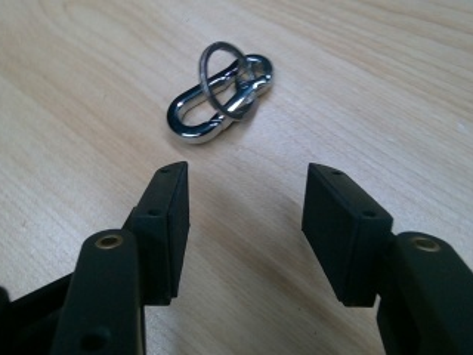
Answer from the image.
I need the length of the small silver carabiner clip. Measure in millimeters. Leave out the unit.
42
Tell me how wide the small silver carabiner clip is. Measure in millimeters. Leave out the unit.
24
